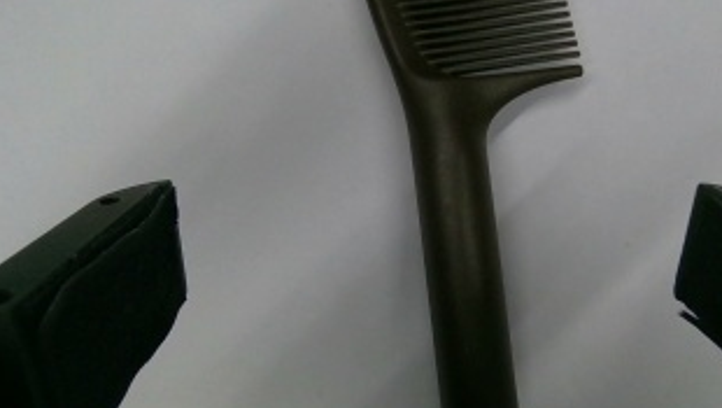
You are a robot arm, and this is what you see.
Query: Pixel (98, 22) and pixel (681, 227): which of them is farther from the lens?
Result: pixel (98, 22)
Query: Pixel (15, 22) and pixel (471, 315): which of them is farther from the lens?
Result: pixel (15, 22)
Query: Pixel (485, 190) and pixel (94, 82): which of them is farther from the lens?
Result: pixel (94, 82)
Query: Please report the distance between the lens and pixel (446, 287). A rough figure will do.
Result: about 12cm
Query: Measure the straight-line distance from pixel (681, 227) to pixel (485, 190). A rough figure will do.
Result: about 5cm
